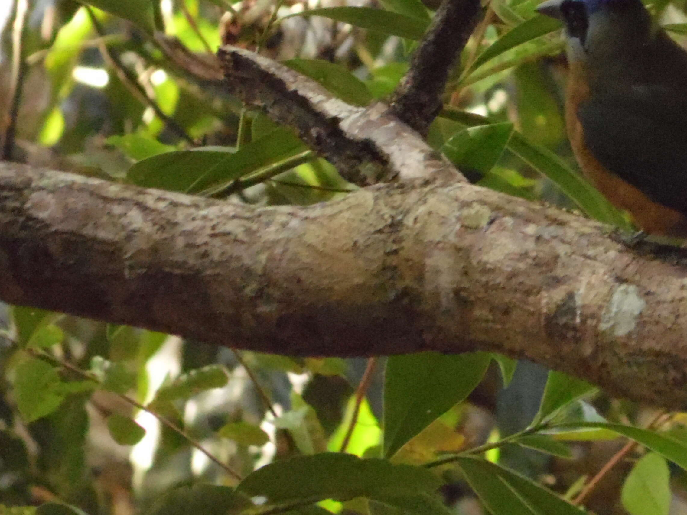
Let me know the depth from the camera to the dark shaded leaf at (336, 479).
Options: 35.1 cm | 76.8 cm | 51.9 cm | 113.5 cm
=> 113.5 cm
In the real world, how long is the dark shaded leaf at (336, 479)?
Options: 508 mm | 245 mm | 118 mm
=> 118 mm
